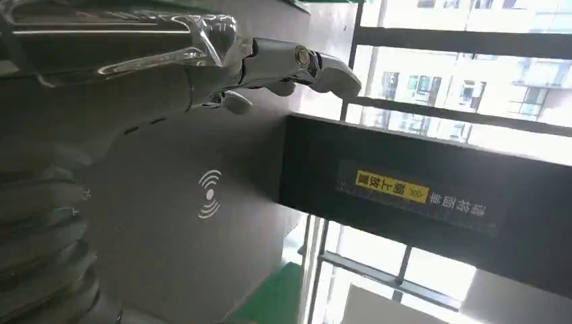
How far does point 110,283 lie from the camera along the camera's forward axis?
0.219 m

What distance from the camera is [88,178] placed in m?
0.186
